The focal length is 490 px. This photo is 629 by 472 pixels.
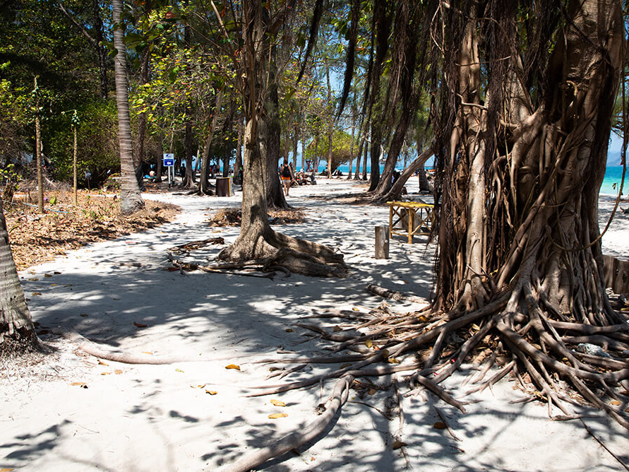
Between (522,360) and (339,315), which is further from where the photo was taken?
(339,315)

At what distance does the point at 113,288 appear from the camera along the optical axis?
6389 millimetres

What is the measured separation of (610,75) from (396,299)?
3.44 meters

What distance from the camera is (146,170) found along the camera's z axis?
43.7 meters

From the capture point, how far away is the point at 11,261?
384 centimetres

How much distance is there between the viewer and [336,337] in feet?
15.6

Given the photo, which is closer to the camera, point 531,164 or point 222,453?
point 222,453

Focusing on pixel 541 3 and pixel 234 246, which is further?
pixel 234 246

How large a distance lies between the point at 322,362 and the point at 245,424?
1.14m

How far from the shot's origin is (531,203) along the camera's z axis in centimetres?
428

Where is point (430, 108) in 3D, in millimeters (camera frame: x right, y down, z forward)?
(1092, -1194, 4551)

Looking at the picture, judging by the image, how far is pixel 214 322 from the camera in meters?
5.25

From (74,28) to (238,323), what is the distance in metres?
25.0

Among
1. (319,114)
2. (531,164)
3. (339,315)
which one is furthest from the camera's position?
(319,114)

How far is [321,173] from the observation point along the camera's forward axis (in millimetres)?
78307

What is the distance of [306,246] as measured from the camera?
8548mm

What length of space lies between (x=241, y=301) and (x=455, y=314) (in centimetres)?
274

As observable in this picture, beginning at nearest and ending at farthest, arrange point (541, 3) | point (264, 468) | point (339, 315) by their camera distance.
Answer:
point (264, 468), point (541, 3), point (339, 315)

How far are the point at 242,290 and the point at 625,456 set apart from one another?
187 inches

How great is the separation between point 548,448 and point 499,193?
2189 mm

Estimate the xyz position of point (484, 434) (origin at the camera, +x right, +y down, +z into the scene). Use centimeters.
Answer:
(112, 131, 320)

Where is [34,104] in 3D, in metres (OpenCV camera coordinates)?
(-10.86, -5.10, 18.92)

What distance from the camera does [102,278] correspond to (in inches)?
274
